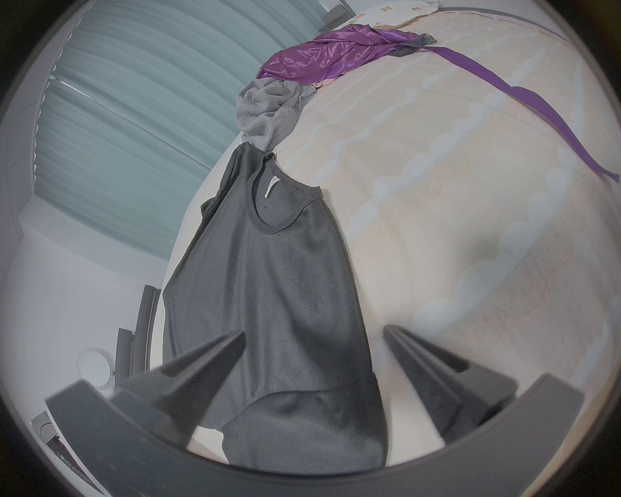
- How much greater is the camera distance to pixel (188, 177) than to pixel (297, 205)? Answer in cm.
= 120
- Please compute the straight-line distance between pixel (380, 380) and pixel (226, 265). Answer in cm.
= 22
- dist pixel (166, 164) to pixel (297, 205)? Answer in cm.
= 185
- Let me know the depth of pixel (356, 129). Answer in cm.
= 15
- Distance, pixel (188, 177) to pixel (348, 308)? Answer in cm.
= 191
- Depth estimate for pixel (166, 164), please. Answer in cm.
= 117
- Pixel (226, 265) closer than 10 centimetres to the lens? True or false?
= False.
